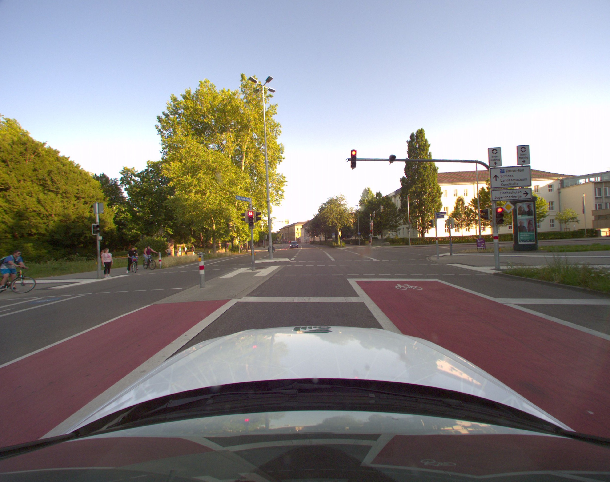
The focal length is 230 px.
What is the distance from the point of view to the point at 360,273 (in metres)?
10.2

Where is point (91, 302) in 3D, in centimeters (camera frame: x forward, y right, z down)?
(692, -659, 188)

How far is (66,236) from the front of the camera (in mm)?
28970

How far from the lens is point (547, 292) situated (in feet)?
21.5

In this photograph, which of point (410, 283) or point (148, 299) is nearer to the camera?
point (148, 299)

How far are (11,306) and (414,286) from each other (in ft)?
42.0

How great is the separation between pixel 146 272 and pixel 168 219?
117 feet

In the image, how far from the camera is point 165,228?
1801 inches

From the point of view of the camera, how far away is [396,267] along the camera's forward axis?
506 inches

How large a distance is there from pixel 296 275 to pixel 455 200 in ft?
185

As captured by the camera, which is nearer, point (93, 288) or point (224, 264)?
point (93, 288)

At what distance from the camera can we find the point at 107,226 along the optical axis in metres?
30.9

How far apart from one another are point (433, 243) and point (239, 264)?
3444 cm

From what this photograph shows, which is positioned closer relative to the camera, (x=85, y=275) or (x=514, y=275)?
(x=514, y=275)

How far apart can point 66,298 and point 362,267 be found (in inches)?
480

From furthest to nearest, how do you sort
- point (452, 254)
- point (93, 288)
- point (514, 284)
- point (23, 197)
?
point (23, 197) → point (452, 254) → point (93, 288) → point (514, 284)

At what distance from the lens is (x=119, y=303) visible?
21.6ft

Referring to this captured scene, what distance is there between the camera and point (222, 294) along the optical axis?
6.81 m

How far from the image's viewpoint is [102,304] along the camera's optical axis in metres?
6.56

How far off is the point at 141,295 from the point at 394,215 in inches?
1783

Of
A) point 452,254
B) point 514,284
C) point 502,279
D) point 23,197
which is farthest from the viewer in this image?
point 23,197

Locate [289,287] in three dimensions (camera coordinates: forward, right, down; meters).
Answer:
(7.43, -0.63, 1.53)

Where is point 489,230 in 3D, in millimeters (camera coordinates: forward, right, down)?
(53301, 42148, -2206)
